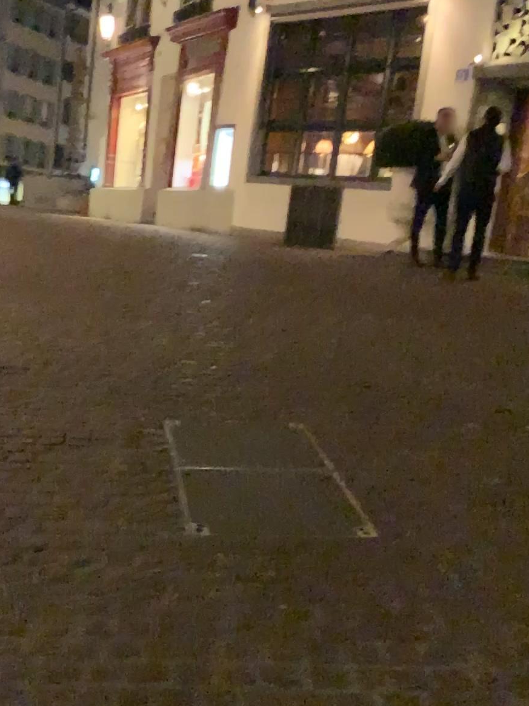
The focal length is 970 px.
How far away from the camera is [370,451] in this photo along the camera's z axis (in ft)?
13.3

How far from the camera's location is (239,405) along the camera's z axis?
4.54 m

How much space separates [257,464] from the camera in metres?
3.76

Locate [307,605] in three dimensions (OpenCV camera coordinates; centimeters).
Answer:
(12, 71, 269)

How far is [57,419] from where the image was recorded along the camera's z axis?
4.11m

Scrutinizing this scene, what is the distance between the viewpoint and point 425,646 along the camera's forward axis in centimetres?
252

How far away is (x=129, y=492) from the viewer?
3.37 meters

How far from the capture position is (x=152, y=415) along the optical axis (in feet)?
14.1

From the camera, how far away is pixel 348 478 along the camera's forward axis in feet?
12.1

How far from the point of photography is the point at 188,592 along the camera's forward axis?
2704mm

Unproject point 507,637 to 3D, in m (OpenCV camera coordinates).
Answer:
(0.65, 0.76, 2.60)

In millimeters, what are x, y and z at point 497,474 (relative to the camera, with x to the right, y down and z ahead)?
(926, 484, 3884)
